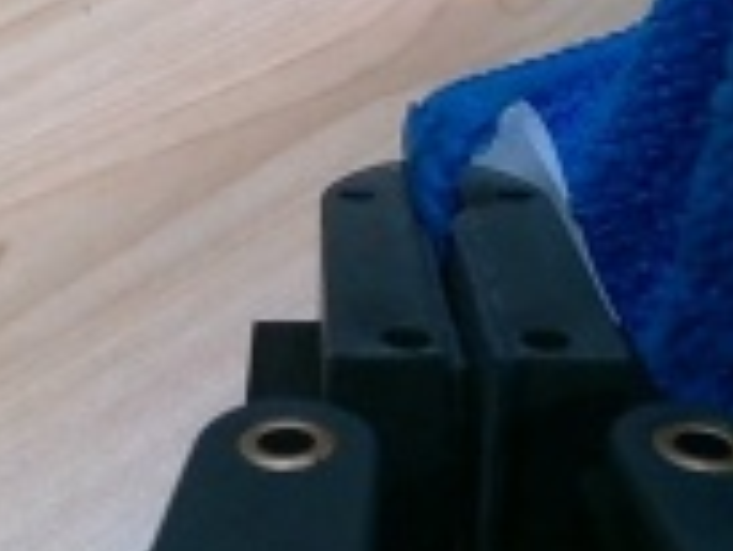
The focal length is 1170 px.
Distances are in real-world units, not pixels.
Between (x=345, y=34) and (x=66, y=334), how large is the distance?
7.7cm

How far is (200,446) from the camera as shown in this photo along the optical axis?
0.236 ft

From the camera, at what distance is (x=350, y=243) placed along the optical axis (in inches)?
3.86

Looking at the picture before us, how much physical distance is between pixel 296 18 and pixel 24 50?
0.168ft

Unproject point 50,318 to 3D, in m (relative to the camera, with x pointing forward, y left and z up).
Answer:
(0.176, 0.048, -0.006)

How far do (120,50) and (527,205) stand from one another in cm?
12.6

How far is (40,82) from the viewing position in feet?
0.677

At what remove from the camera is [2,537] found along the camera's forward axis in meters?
0.155

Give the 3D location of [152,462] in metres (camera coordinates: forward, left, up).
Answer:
(0.161, 0.030, -0.026)

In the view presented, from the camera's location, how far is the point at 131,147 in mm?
196

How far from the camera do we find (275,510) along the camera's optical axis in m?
0.066

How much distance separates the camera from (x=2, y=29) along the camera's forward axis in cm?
21.5

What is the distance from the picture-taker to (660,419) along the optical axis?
0.075 m

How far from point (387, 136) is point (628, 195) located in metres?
0.071

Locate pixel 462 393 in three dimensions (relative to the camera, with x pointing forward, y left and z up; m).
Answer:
(0.083, -0.007, -0.008)

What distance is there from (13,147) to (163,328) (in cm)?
4.9

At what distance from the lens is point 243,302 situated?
0.176 metres
